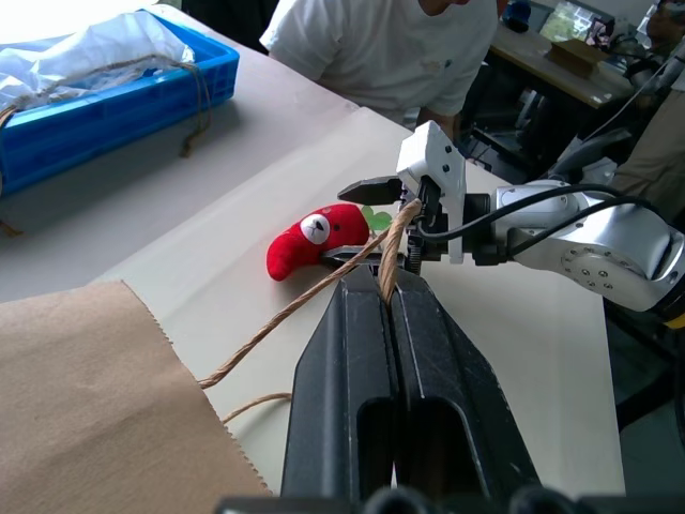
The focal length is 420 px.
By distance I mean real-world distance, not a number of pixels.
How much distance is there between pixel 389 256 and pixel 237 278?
0.25m

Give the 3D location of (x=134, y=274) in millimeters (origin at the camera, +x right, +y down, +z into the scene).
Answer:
(-146, 10, 294)

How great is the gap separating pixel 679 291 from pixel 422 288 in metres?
0.28

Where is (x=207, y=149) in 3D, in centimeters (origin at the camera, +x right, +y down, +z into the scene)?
(-13.7, -11.2, 42.3)

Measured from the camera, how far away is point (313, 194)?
1.416 feet

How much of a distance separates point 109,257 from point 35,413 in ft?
0.66

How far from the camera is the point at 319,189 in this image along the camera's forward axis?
1.448ft

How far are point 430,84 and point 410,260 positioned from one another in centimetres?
66.9

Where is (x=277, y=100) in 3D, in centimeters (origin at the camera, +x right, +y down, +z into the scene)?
(-8.6, -21.2, 55.5)

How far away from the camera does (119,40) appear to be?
0.36 meters

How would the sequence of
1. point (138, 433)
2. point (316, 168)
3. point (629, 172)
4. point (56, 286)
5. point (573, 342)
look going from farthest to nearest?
point (629, 172) > point (316, 168) > point (573, 342) > point (56, 286) > point (138, 433)

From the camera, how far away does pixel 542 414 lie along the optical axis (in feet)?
1.04

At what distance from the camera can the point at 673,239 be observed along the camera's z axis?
0.930ft

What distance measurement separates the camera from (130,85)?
357mm

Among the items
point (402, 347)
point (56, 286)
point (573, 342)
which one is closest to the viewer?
point (402, 347)

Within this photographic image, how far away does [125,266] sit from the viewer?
29.6 centimetres

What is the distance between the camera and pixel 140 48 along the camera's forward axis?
377mm

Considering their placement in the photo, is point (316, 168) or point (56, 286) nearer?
point (56, 286)

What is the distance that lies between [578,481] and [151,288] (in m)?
0.32

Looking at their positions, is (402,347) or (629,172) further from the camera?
(629,172)

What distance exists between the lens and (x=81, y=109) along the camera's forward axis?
1.046 ft

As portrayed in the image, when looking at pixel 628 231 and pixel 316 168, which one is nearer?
pixel 628 231

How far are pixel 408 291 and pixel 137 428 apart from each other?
0.315ft
